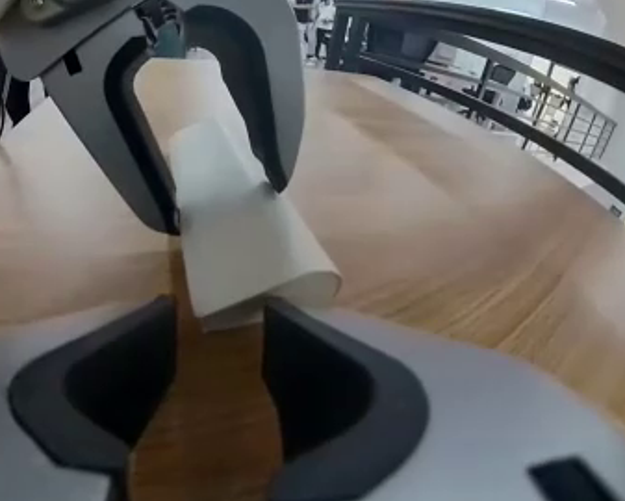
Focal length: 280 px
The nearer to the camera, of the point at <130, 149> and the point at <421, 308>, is the point at <130, 149>.
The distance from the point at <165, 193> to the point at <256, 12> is 10.0 cm.
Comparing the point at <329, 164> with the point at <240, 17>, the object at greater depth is the point at <329, 164>.
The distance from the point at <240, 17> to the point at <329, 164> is 18.4 cm.
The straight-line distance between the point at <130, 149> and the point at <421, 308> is 17.3 cm.
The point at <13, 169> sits 13.9 cm from the camera.
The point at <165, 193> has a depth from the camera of 12.0 cm.
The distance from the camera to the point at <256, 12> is 9.7 cm.
